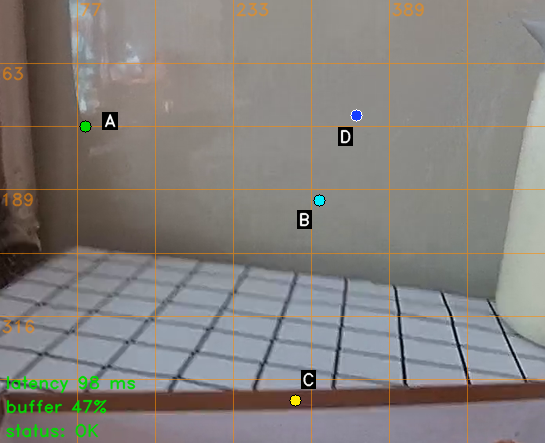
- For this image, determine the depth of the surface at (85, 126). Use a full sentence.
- The surface at (85, 126) has a depth from the camera of 614 mm.
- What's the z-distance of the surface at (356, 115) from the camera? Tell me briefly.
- The surface at (356, 115) is at a depth of 569 mm.
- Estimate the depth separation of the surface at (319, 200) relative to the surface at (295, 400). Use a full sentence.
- Along the viewing axis, the surface at (319, 200) lies beyond the surface at (295, 400) by 334 mm.
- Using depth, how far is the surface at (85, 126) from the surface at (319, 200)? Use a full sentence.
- Going straight from the surface at (85, 126) to the surface at (319, 200) covers 261 mm.
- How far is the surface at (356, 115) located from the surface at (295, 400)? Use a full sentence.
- The 3D distance between the surface at (356, 115) and the surface at (295, 400) comes to 370 mm.
